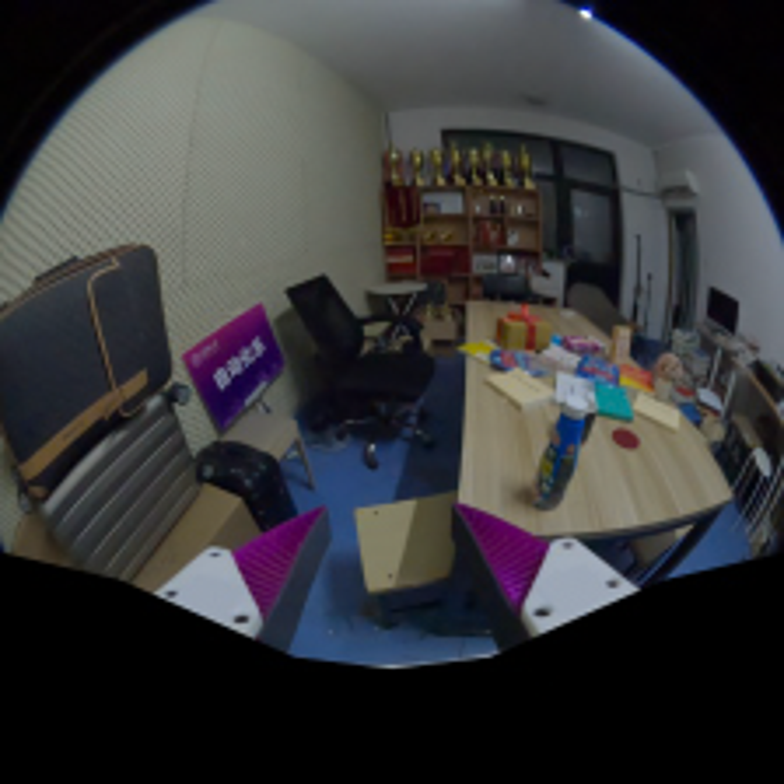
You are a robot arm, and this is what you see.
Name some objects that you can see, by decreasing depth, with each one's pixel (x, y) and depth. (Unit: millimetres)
- wooden bookshelf: [456, 225], 3057 mm
- gold trophy: [393, 162], 2786 mm
- black office chair: [495, 285], 2463 mm
- black office chair: [376, 386], 1544 mm
- purple sign board: [236, 362], 1343 mm
- wooden stool: [278, 435], 1240 mm
- gift box with ribbon: [519, 330], 1099 mm
- black suitcase: [257, 477], 935 mm
- dark red round coaster: [624, 439], 628 mm

